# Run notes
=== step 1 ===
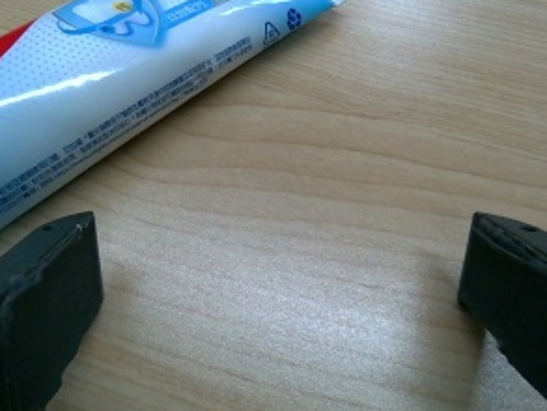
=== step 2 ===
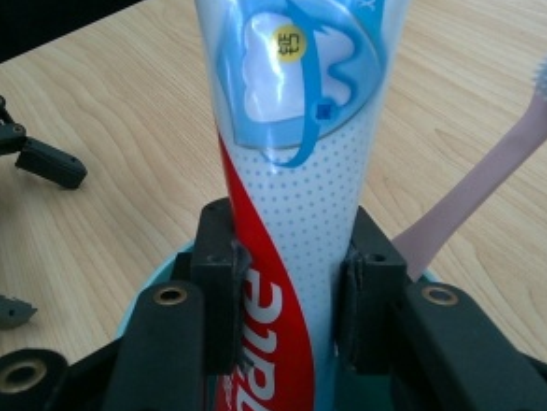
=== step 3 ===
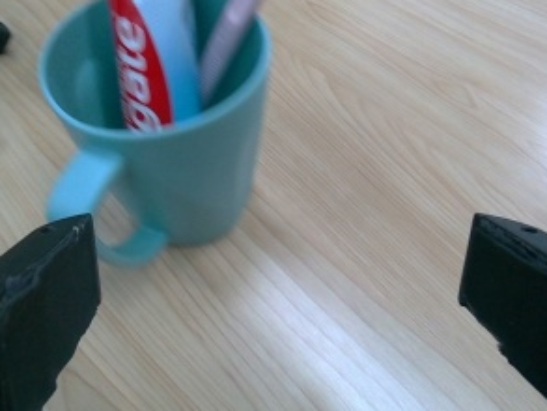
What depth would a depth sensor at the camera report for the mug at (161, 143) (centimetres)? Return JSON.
{"result_cm": 13.6}
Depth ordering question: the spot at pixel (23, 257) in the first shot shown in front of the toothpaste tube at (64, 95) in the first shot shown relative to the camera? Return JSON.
{"result": true}
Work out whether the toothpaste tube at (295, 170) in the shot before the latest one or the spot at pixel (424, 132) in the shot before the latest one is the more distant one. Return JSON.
{"result": "spot at pixel (424, 132) in the shot before the latest one"}
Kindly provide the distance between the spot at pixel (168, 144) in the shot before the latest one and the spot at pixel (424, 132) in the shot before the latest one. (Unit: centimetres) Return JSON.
{"result_cm": 17.3}
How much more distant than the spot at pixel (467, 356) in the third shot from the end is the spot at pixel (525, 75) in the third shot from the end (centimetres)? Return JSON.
{"result_cm": 4.2}
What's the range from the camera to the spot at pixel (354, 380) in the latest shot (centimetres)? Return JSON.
{"result_cm": 18.7}
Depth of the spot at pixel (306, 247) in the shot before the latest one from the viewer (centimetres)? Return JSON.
{"result_cm": 7.3}
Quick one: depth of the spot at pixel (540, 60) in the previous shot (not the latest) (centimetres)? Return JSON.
{"result_cm": 30.8}
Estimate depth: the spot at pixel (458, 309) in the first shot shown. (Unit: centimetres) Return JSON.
{"result_cm": 10.4}
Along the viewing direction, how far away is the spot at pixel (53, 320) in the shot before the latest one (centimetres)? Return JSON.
{"result_cm": 20.9}
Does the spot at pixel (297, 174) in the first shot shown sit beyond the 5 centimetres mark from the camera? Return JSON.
{"result": true}
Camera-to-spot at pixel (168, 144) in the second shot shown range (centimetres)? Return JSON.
{"result_cm": 28.2}
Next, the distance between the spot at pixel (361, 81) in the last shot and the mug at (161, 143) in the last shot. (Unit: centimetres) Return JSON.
{"result_cm": 19.1}
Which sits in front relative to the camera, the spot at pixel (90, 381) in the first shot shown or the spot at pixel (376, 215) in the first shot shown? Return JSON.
{"result": "spot at pixel (90, 381) in the first shot shown"}
